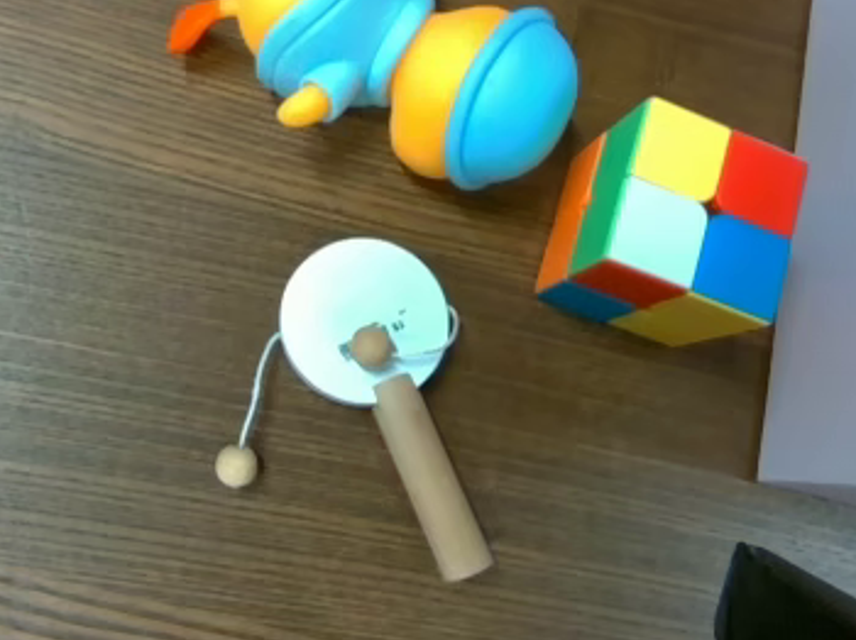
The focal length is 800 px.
do i go right to grab the colour cube?
Yes
How far does the hand need to go straight ahead to be even with the colour cube? In centimetres, please.
12.2 cm
For the next grasp on the wooden handle, shift left or shift right?
Right
Let me know the depth of the wooden handle. In centimetres, please.
22.0 cm
